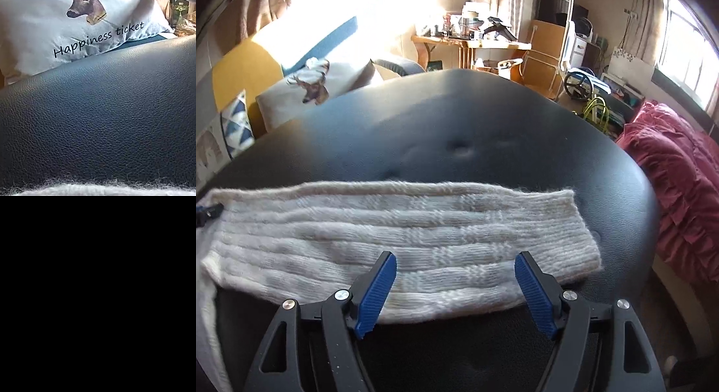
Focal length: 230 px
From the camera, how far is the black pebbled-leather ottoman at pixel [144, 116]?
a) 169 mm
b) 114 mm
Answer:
a
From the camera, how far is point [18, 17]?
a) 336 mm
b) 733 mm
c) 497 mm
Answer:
c
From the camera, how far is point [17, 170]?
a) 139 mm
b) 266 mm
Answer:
a
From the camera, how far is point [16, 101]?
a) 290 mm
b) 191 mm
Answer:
b
